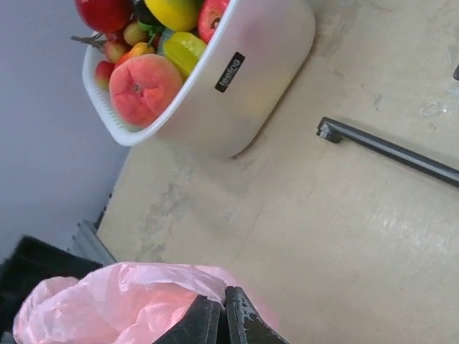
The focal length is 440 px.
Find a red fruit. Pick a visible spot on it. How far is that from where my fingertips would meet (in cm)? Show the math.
Where the fingertips would meet: pixel (225, 299), depth ~ 14.8 cm
Red fruit: pixel (112, 1), depth ~ 55.2 cm
Ahead = object depth - fingertip depth = 55.2 - 14.8 = 40.4 cm
Right of the fingertips ~ -15.0 cm
Down from the fingertips ~ -30.8 cm
Straight-line distance = sqrt(ahead**2 + right**2 + down**2) = sqrt(40.4**2 + (-15.0)**2 + (-30.8)**2) = 53.0 cm
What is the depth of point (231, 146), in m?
0.551
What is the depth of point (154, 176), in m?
0.733
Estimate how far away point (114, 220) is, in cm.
80.4
